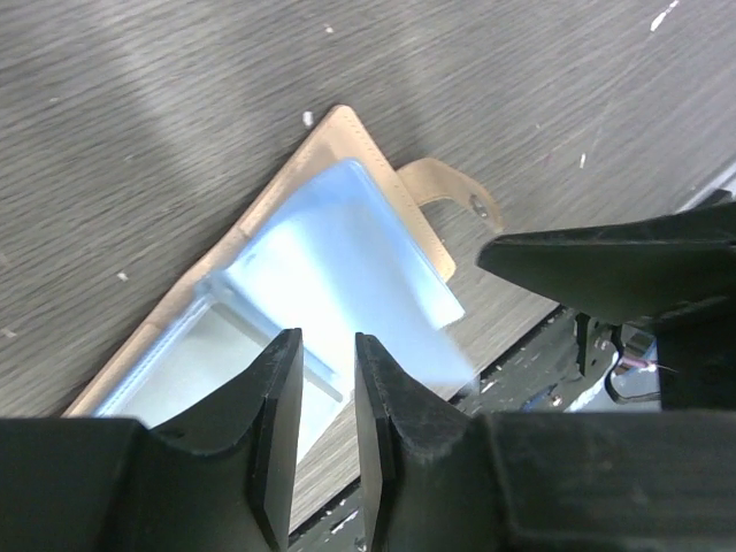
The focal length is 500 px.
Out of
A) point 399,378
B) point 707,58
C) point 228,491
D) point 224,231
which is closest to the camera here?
point 228,491

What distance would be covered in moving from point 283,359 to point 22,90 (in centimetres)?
9.4

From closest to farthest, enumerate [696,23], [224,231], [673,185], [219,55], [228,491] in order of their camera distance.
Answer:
[228,491], [219,55], [224,231], [696,23], [673,185]

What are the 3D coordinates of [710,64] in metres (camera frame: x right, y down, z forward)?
(0.227, -0.140, 0.344)

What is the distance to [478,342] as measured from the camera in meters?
0.295

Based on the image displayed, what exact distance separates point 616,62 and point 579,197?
0.243ft

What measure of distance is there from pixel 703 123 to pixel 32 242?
0.424 metres

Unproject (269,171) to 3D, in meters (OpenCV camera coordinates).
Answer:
(-0.034, -0.036, 0.169)

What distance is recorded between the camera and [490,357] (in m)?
0.310

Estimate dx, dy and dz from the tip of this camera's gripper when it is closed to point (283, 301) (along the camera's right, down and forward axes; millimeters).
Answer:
(-18, -9, 32)

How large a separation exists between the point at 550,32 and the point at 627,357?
289mm

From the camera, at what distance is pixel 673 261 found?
0.143 metres

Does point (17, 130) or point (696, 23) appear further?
point (696, 23)

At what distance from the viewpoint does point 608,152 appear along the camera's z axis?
0.305 m

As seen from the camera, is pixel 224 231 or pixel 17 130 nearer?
pixel 17 130

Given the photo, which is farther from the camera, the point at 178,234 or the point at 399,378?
the point at 178,234

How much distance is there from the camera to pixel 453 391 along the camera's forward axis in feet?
0.980

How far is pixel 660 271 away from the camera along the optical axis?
0.148 metres

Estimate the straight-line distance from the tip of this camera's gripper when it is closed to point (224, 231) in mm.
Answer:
52

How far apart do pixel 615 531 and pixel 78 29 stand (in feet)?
0.485

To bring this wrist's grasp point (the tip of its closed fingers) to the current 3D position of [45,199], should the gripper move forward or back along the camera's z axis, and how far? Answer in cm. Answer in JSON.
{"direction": "back", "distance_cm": 2.0}

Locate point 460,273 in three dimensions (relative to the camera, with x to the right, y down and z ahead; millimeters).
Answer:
(47, -1, 258)

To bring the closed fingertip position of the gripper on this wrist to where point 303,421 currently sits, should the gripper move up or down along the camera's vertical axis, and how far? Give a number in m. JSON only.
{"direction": "down", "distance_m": 0.044}

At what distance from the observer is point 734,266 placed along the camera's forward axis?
0.140 m

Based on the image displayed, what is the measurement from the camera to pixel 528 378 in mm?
352

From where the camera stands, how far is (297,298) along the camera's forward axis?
184 millimetres

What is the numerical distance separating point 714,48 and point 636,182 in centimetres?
9.8
